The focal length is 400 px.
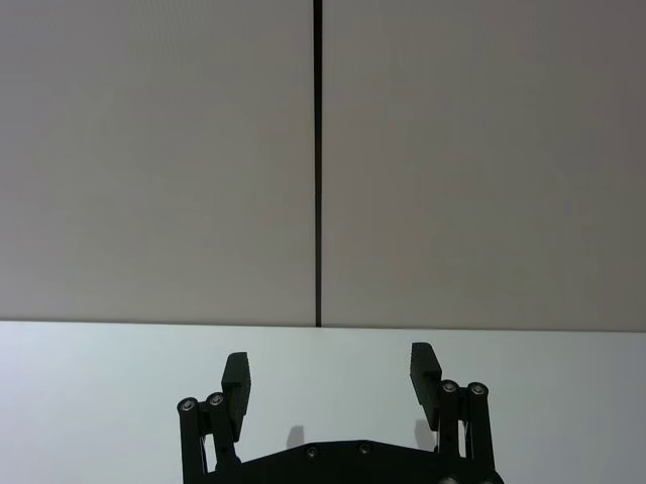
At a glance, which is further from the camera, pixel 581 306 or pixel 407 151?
pixel 581 306

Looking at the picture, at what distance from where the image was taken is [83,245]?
0.275m

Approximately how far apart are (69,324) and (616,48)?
1.307 ft

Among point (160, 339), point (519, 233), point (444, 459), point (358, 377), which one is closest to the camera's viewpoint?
point (444, 459)

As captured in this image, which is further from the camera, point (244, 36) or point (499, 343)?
point (499, 343)

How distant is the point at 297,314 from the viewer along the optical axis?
1.024 ft

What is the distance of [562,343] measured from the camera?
0.304m

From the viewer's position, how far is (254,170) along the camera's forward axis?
22.5 cm

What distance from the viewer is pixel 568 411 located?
26.9 cm

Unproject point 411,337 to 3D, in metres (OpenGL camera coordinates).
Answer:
(0.071, -0.074, -0.309)

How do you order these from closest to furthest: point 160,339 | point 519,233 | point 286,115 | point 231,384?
point 231,384 < point 286,115 < point 519,233 < point 160,339

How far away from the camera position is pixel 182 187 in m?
0.236

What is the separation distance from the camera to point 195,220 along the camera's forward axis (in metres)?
0.253

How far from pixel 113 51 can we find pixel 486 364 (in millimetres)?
304

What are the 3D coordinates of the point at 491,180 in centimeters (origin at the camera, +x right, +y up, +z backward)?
(9.5, 3.4, -22.0)

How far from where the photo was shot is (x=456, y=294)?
0.943ft

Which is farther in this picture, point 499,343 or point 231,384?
point 499,343

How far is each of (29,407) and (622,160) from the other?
40.0cm

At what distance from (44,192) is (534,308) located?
1.124 ft

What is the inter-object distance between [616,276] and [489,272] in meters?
0.084

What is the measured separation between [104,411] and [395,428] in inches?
7.83

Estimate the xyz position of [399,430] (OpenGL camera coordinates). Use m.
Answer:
(0.052, -0.124, -0.261)

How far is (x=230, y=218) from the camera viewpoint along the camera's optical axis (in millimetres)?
250
